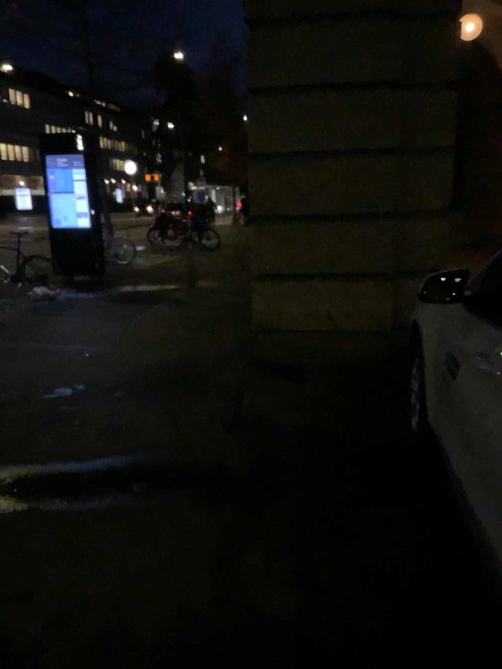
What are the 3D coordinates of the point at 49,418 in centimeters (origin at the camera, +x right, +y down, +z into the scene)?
(-133, 61, 373)

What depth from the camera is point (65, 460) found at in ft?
10.4

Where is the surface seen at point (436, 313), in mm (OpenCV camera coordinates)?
(831, -60, 2496)

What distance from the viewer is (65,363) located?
4.88 meters

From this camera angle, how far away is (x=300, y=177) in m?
4.71

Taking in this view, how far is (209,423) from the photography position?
3719mm

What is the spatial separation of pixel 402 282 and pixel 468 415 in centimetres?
298

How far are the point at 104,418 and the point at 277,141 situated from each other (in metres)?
2.61

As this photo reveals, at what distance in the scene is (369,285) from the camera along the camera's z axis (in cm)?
486

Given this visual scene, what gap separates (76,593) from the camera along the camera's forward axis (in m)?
2.09

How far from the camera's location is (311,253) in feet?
15.9

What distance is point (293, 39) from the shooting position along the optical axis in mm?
4434

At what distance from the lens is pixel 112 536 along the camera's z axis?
2.45 meters

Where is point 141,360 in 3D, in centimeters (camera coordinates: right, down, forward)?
(-97, 30, 498)
